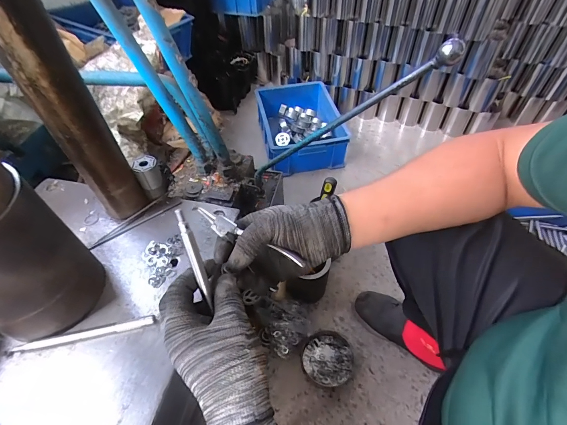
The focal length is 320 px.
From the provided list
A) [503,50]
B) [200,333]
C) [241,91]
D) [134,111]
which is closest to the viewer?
[200,333]

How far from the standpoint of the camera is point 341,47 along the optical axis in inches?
51.10

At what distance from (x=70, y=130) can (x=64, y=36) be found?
0.581 metres

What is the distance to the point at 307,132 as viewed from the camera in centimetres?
117.5

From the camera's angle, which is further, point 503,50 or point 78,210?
point 503,50

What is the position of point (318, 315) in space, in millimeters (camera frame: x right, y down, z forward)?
(93, 277, 851)

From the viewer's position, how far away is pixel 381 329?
2.592ft

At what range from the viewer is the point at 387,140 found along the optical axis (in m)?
1.333

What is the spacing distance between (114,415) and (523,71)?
1.577 m

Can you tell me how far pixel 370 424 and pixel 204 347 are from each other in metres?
0.613

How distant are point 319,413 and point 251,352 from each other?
562 millimetres

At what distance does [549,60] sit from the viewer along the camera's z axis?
3.774 ft

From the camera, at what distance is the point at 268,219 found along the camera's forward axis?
1.126ft

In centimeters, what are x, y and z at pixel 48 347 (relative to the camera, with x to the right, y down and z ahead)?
(-28.8, 16.6, 39.0)

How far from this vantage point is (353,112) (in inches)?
18.60

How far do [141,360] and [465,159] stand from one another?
45.7cm

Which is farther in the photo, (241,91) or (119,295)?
(241,91)

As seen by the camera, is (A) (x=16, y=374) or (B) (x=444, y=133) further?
(B) (x=444, y=133)

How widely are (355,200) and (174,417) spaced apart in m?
0.349

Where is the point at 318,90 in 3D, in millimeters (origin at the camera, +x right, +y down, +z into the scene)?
(153, -535, 1390)

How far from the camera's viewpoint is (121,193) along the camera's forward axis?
0.482 meters

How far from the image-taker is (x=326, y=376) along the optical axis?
0.748m

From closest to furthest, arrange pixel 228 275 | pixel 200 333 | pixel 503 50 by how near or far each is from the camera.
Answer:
1. pixel 200 333
2. pixel 228 275
3. pixel 503 50
